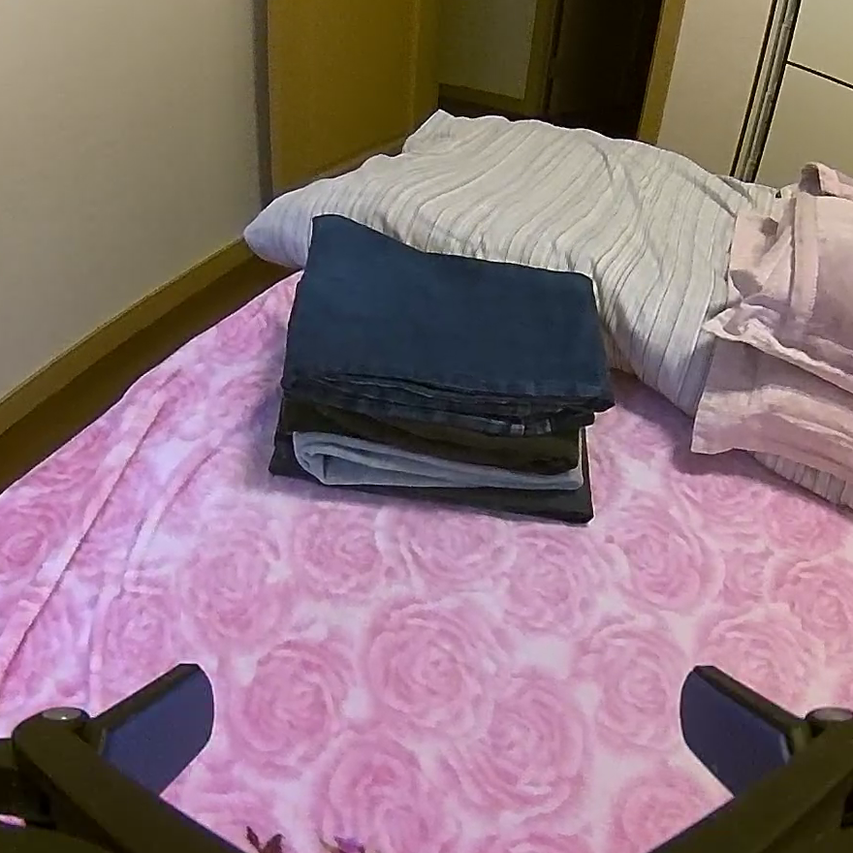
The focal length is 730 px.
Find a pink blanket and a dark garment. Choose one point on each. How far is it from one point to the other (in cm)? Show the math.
Pink blanket: pixel (438, 687), depth ≈ 58.9 cm
Dark garment: pixel (395, 333), depth ≈ 70.0 cm
Offset across the image ≈ 32.1 cm
Depth offset = 70.0 − 58.9 = 11.1 cm
Straight-line distance = √(offset across the image² + depth offset²) = √(32.1² + 11.1²) = 34.0 cm
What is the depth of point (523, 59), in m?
2.717
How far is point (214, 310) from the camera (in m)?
1.812
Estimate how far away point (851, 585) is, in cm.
69.4
